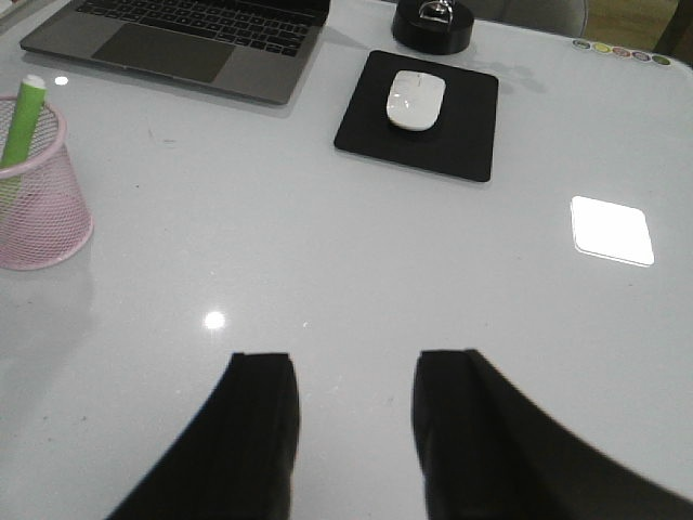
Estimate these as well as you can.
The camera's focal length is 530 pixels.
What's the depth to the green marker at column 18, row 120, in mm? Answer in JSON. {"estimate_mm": 376}
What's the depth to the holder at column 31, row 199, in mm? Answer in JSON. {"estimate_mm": 372}
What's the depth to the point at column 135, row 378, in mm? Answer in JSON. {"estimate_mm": 364}
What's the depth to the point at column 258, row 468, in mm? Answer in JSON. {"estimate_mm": 75}
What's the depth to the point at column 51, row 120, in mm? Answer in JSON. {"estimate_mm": 392}
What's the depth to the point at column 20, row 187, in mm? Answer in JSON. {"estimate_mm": 361}
